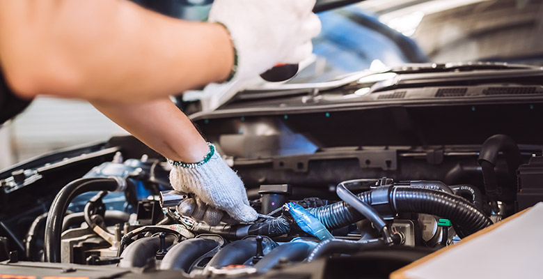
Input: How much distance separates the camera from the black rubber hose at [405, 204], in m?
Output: Estimated at 0.924 m.
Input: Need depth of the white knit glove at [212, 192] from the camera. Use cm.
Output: 101.4 cm, roughly.
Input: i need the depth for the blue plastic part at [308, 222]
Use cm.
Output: It's roughly 98.4 cm from the lens.
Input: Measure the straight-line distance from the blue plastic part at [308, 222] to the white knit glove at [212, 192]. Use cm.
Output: Somewhere around 13.8 cm.
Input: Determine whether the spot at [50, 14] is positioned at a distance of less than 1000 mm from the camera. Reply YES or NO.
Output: YES
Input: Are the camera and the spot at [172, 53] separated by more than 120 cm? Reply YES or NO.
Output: NO
